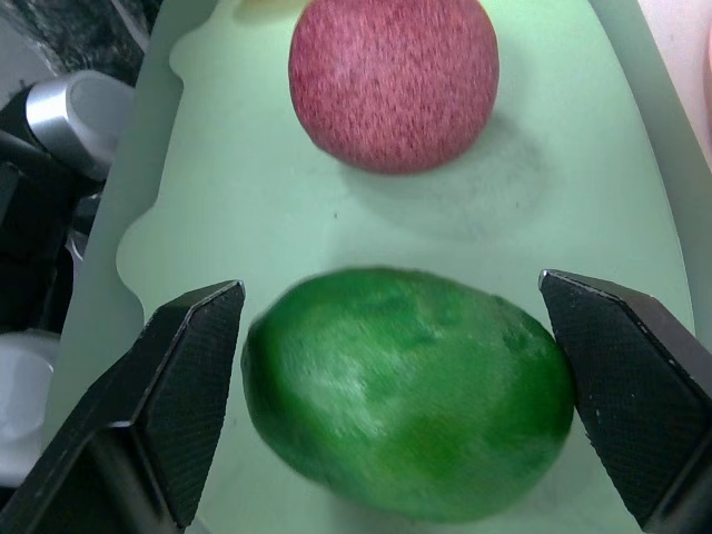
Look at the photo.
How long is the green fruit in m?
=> Looks like 0.061 metres.
